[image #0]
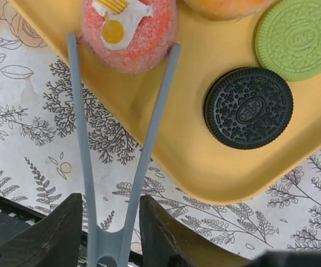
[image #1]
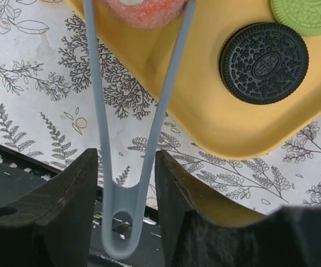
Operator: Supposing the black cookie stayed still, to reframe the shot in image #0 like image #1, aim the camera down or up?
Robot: down
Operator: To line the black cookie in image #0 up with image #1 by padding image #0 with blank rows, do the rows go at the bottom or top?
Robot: bottom
